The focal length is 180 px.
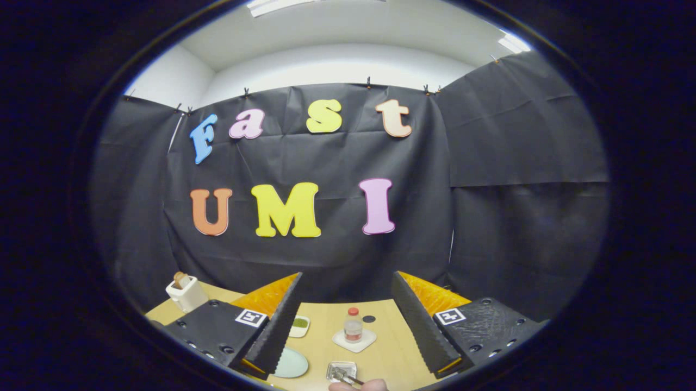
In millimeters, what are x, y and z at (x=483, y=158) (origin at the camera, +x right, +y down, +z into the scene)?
(625, -222, 641)

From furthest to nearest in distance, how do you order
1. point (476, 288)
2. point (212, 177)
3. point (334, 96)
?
1. point (334, 96)
2. point (212, 177)
3. point (476, 288)

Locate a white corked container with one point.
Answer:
(186, 293)

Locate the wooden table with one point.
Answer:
(391, 347)

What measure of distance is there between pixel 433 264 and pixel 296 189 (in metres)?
0.861

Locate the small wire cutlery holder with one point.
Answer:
(341, 370)

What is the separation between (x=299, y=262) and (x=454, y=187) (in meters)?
0.937

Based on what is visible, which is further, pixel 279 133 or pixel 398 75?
pixel 398 75

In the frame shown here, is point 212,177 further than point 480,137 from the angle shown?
Yes

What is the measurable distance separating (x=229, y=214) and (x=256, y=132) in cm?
50.9

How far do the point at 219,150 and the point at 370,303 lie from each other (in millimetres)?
1207

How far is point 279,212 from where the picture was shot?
773mm

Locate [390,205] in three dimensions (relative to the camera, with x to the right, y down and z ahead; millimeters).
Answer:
(183, 38, 839)

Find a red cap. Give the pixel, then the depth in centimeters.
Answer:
(353, 311), 38.3 centimeters

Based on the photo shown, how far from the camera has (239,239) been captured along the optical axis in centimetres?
73.5

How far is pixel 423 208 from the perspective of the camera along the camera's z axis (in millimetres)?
857

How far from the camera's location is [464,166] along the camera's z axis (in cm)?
77.2

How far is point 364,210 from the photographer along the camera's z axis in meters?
0.825

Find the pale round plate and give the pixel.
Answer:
(292, 363)

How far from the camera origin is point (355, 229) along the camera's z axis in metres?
0.816

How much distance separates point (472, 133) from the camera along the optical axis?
2.235 ft

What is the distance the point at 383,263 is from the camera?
0.839 m
